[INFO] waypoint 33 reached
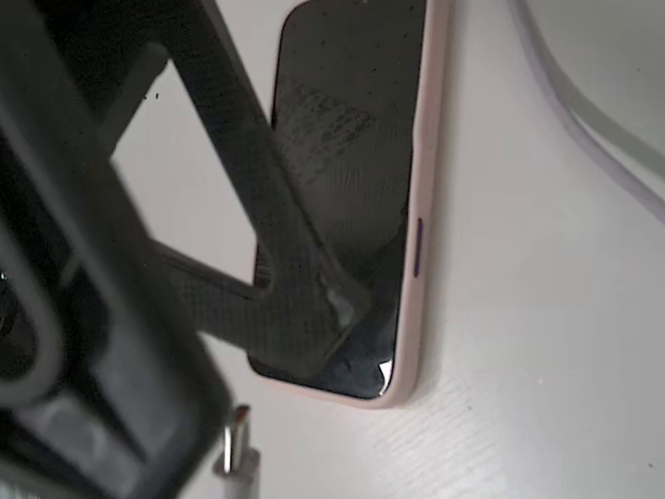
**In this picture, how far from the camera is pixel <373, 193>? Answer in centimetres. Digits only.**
23.6

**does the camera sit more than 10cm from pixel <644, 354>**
Yes

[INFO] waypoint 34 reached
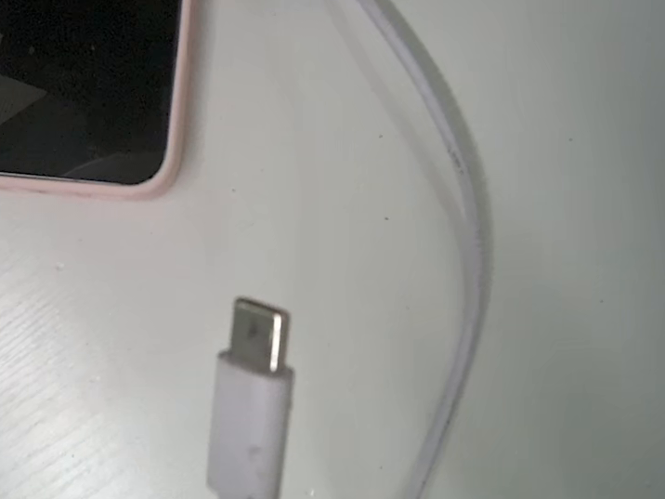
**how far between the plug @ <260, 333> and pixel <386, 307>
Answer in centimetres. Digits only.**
12.8

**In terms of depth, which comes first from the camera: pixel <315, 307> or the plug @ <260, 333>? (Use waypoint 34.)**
plug @ <260, 333>

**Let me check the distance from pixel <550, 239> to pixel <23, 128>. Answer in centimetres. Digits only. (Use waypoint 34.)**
17.5

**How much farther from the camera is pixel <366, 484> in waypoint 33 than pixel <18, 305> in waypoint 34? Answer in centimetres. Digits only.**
3.3

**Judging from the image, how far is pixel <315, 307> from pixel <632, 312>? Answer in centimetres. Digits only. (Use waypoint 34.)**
9.8

